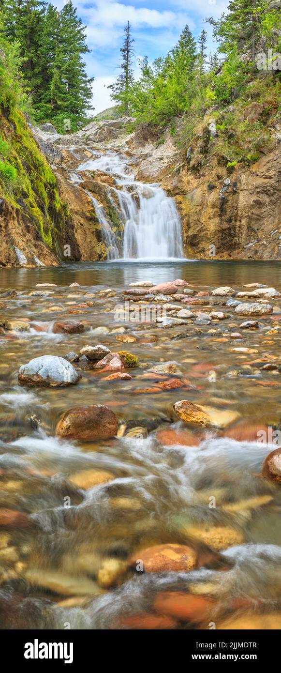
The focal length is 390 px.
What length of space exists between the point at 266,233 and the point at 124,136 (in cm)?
2375

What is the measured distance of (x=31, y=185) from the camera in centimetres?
1505

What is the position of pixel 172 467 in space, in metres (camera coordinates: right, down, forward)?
(0.18, 0.74, 2.17)

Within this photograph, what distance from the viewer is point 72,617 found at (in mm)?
1297

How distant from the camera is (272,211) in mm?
20391

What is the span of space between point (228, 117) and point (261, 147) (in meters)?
2.82

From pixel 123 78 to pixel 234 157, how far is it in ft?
127

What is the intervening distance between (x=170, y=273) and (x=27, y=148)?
7906mm

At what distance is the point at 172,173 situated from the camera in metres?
24.6

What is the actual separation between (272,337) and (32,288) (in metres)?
5.79

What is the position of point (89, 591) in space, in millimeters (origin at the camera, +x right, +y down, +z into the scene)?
(-184, 918, 1393)

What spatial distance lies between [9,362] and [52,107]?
40.4 m

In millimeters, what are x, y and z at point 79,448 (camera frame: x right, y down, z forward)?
(-368, 673, 2338)

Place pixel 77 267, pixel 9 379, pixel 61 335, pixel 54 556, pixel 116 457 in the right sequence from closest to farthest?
pixel 54 556 < pixel 116 457 < pixel 9 379 < pixel 61 335 < pixel 77 267

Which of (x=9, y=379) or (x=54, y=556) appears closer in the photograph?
(x=54, y=556)

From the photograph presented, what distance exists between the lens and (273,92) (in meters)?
20.7

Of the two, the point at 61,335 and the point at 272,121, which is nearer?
the point at 61,335

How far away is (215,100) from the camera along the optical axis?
912 inches

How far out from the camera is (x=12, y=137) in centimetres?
1441

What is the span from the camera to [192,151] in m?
23.0

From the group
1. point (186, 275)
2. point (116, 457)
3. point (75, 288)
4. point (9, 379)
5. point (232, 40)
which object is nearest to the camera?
point (116, 457)

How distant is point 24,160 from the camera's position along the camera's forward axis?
48.9 feet

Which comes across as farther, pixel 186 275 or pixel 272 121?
pixel 272 121
